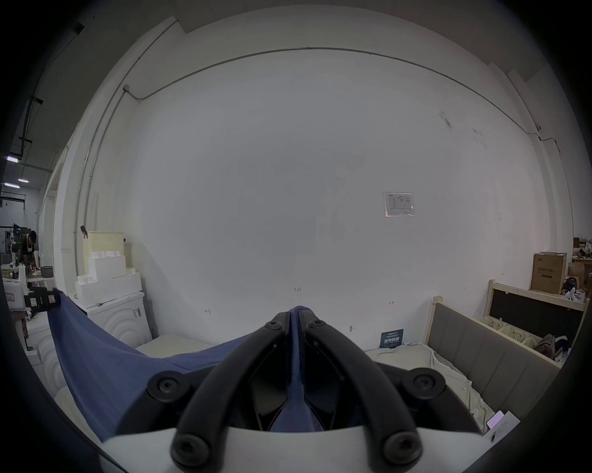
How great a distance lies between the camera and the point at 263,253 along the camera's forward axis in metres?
1.041

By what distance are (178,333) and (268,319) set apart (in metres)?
0.830

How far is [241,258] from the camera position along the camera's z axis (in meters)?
1.049

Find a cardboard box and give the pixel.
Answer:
(548, 272)

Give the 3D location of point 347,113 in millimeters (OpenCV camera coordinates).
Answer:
(370, -888, 1029)

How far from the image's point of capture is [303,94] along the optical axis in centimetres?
104.8

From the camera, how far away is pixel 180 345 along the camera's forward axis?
0.905 meters

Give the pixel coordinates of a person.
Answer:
(28, 247)

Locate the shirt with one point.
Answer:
(106, 358)

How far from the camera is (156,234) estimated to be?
1.117 metres

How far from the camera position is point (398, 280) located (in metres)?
0.977

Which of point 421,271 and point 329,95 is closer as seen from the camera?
point 421,271

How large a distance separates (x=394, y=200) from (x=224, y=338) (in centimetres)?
147.5

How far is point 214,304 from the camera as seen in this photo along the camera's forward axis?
105.6cm

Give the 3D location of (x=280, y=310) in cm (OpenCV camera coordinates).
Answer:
(-10.0, 45.5, 102.2)

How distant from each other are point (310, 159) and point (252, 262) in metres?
0.742

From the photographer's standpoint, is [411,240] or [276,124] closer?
[411,240]

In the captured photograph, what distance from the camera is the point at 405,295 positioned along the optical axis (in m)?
0.968

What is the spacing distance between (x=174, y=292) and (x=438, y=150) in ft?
7.632
